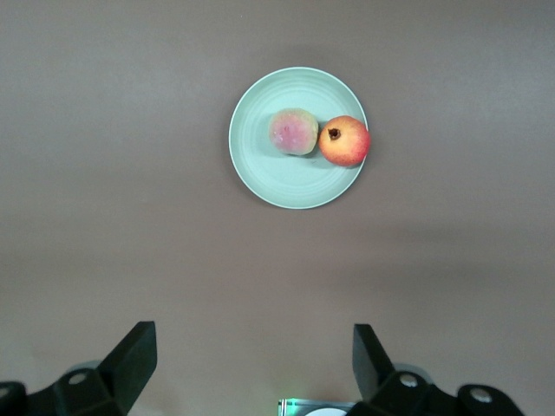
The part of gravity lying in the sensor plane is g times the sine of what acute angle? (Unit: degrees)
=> 11 deg
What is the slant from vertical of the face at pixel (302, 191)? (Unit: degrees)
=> 77 deg
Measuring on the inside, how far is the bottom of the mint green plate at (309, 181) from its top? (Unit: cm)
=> 1.4 centimetres
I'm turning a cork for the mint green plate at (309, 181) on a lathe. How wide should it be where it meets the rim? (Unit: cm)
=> 21.0 centimetres
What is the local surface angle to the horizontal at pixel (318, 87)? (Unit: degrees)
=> 13 deg
